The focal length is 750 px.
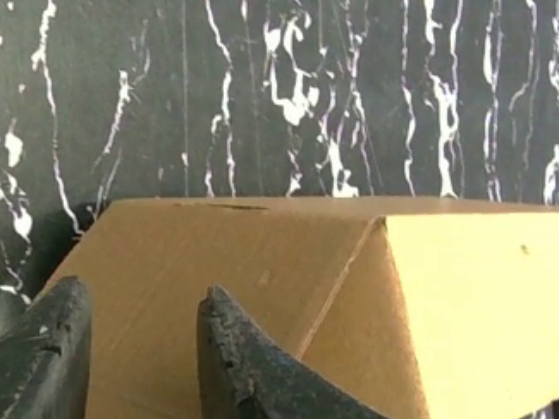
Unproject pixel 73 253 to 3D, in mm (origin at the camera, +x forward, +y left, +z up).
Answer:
(210, 60, -13)

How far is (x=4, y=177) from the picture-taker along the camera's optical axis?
0.201m

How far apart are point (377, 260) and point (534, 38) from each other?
1.249ft

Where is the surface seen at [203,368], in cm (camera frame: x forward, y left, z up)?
(12.1, 1.3, -2.6)

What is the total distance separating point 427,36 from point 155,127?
190 millimetres

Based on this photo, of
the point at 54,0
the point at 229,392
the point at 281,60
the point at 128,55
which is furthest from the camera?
the point at 281,60

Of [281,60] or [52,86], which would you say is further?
[281,60]

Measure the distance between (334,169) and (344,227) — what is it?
0.166 meters

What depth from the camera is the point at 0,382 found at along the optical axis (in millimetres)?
88

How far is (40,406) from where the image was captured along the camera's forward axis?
0.083 m

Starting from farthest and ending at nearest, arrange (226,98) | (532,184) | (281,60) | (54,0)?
(532,184) → (281,60) → (226,98) → (54,0)

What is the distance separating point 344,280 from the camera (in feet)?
0.521

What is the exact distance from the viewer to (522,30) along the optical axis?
0.479 m

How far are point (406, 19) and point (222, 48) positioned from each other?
13.4 centimetres

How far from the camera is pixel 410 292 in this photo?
16.2cm

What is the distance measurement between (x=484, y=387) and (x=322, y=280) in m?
0.047

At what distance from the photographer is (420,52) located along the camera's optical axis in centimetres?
38.4

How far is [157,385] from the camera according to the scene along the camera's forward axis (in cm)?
16.4

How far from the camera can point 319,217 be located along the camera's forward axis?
171 millimetres

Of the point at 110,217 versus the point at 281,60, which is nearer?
the point at 110,217

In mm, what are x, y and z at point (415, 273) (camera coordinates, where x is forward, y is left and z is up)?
(165, -28, -14)

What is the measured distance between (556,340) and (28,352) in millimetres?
154
